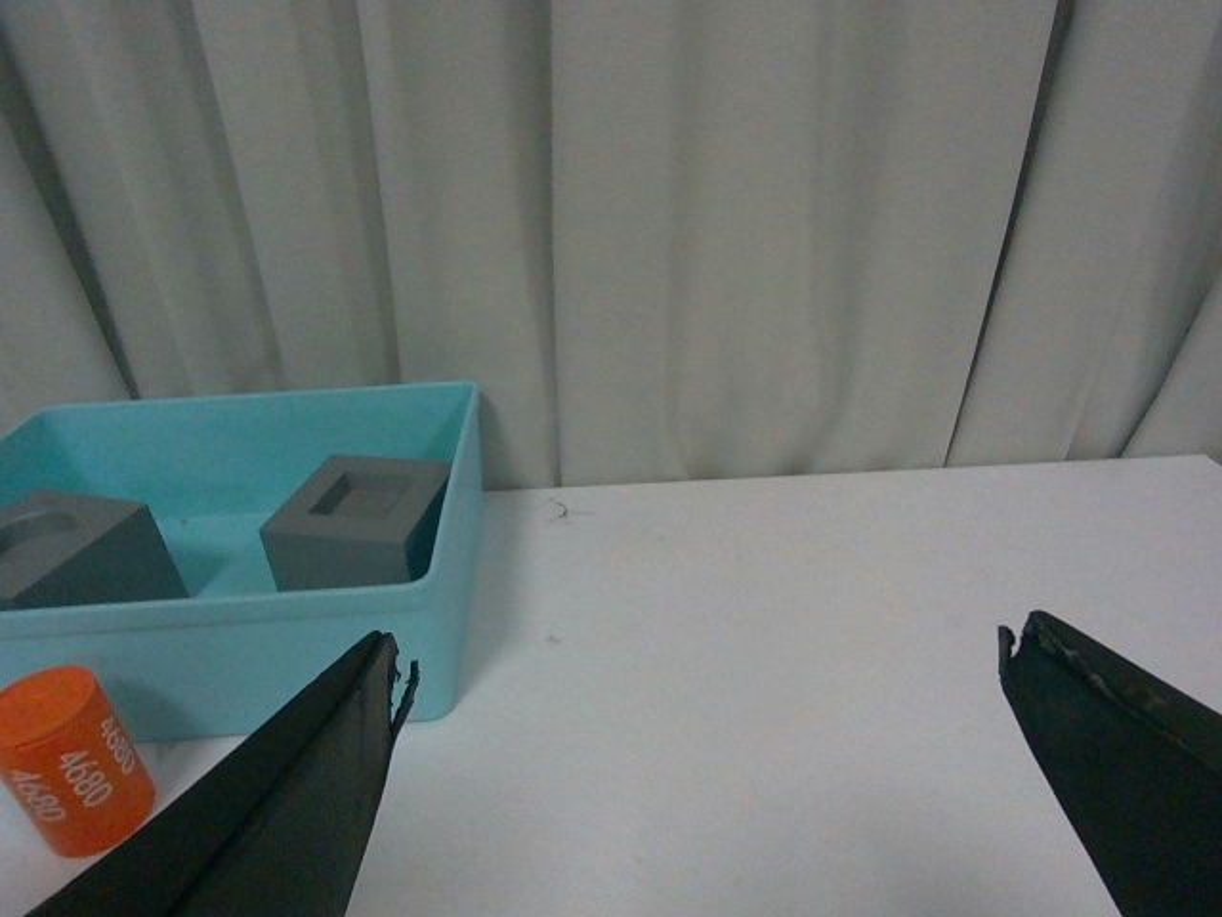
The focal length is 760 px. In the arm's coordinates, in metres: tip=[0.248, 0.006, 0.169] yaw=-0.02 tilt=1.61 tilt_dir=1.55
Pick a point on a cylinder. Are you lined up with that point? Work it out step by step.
Cylinder: at (75, 763)
Where the gripper would land, going straight down: below the image
Gap right in the image ≈ -0.254 m
Gap up in the image ≈ 0.158 m
Image right, in the arm's axes = (cos(yaw), sin(yaw)) = (cos(-0.02), sin(-0.02)) = (1.000, -0.020)
Image up, in the arm's axes = (-sin(yaw), cos(yaw)) = (0.020, 1.000)
Move = gap right × image right + gap up × image up = -0.254 × (1.000, -0.020) + 0.158 × (0.020, 1.000) = (-0.251, 0.163) m
Target = tip + move = (0.248, 0.006) + (-0.251, 0.163) = (-0.003, 0.169) m
Distance to move = √((-0.251)² + 0.163²) = 0.299 m
Lined up (within 0.02 m)? 0.299 ≥ 0.02, so no
